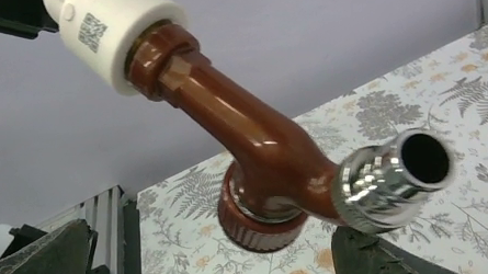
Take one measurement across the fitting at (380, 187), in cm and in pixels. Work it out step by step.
Actual span: about 3.2 cm
Opposite edges: (336, 206), (452, 159)
Span in pixels = sqrt((452 - 336)^2 + (206 - 159)^2) = 125 px
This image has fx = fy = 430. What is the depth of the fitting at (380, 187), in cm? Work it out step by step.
Distance = focal length * actual span / span in pixels = 430 * 3.2 / 125 = 11.0 cm
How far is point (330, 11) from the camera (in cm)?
70.0
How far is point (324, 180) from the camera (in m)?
0.133
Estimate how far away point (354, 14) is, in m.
0.710
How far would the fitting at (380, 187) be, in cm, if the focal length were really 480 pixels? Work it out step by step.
Distance = focal length * actual span / span in pixels = 480 * 3.2 / 125 = 12.3 cm
